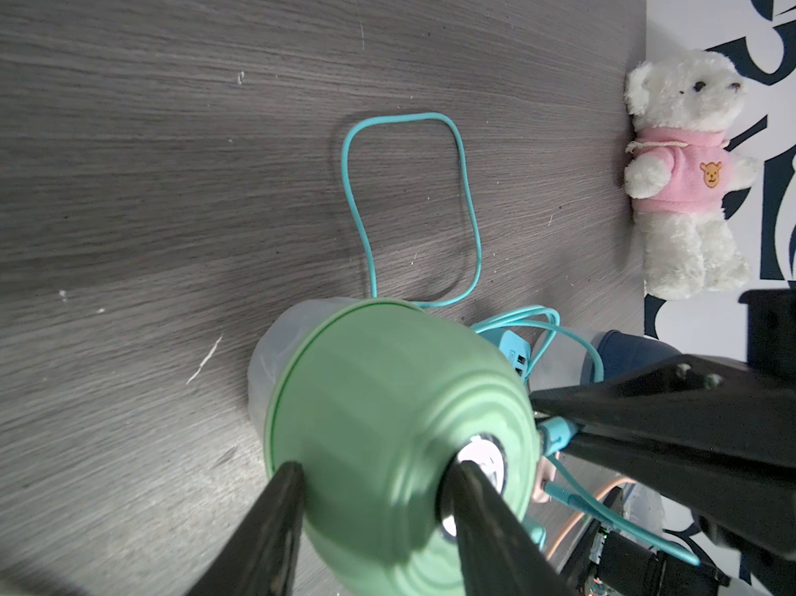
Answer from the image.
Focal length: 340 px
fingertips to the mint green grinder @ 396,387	2.8 cm
